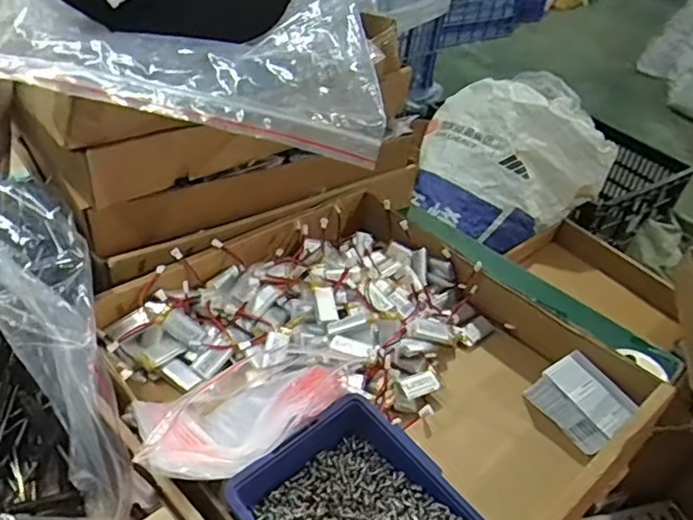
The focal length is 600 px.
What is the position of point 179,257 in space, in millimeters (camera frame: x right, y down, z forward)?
(-152, -3, 549)

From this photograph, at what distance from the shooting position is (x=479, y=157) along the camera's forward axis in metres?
1.33

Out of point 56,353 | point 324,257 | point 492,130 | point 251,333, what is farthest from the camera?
point 492,130

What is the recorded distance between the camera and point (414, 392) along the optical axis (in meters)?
0.51

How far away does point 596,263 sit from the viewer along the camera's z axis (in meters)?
1.34

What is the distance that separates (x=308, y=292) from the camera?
1.866 ft

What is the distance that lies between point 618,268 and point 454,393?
0.94 meters

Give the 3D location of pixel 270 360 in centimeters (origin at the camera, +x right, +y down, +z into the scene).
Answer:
(-6.5, 8.6, 52.0)

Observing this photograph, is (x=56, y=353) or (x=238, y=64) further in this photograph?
(x=238, y=64)

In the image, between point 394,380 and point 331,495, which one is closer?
point 331,495

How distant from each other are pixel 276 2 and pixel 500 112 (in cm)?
87.2

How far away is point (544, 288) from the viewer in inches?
26.66

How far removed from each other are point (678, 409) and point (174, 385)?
2.276ft

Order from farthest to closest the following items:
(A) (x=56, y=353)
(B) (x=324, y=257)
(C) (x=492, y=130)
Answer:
(C) (x=492, y=130) → (B) (x=324, y=257) → (A) (x=56, y=353)

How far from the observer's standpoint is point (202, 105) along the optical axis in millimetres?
461

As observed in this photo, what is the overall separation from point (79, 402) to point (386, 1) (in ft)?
4.99

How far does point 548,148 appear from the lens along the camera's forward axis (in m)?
1.31

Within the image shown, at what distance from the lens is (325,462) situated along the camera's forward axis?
1.391 ft

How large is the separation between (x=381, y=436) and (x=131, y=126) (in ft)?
1.00

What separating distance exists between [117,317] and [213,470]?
20.4 cm

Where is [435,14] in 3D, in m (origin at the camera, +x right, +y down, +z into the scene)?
(0.264, -0.727, 1.789)

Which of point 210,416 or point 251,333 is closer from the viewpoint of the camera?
point 210,416

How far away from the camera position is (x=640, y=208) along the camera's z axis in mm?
1779
